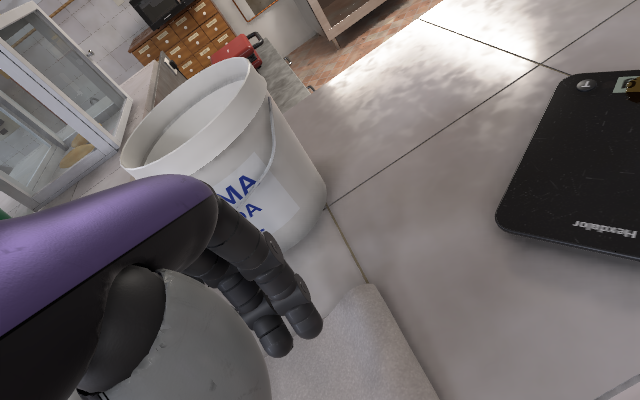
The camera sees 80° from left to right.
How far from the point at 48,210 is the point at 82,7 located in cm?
417.5

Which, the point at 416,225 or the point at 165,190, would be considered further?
the point at 416,225

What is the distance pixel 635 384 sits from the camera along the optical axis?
25.2cm

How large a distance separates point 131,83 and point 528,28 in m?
1.735

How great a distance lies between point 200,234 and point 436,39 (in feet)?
2.021

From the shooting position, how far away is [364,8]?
10.806 ft

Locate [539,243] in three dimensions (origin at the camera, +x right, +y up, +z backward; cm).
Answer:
(19.7, -3.9, -34.1)

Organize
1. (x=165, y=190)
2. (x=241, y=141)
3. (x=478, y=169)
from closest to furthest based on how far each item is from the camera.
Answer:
1. (x=165, y=190)
2. (x=241, y=141)
3. (x=478, y=169)

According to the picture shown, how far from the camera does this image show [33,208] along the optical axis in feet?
3.930

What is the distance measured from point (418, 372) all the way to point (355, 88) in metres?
0.508

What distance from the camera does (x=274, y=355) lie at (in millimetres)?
299

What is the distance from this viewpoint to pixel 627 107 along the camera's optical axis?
14.28 inches

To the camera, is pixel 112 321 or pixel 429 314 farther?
pixel 429 314

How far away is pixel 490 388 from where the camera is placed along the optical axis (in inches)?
11.38

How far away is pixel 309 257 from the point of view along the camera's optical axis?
47.4 cm

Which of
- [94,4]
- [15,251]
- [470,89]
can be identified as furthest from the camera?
[94,4]

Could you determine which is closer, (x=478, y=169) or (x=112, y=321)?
(x=112, y=321)

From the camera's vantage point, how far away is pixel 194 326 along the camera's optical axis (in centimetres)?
12.1

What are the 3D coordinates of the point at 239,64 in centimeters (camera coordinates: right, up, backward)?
(-10.1, 16.9, -47.4)

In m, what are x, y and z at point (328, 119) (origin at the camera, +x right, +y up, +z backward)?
(0.015, 0.141, -0.665)

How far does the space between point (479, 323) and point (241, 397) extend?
0.841 feet

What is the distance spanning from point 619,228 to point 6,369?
37.1 cm

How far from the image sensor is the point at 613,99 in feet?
1.235
